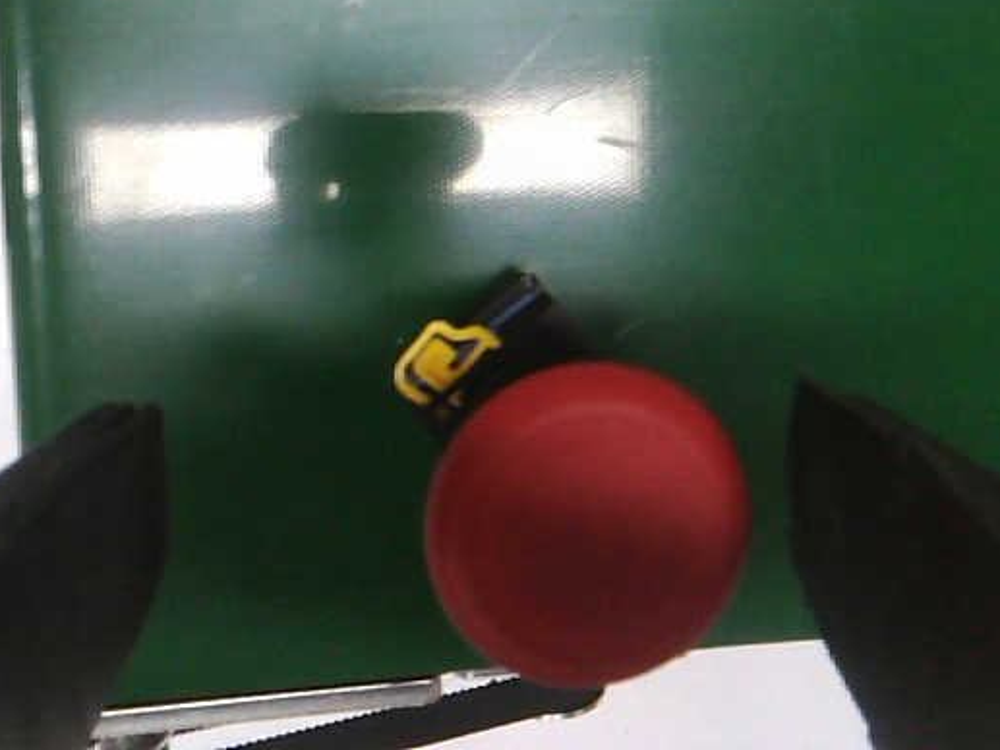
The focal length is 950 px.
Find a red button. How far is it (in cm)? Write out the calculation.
Location: (587, 509)
Endpoints: (426, 524), (749, 524)
Size in the image = 749 − 426 = 323 px
Physical size ≈ 4.5 cm
Distance = focal length × physical size / size in the image = 950 × 4.5 / 323 = 13.2 cm
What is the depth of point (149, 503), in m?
0.10
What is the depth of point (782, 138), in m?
0.18
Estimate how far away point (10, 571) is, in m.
0.07
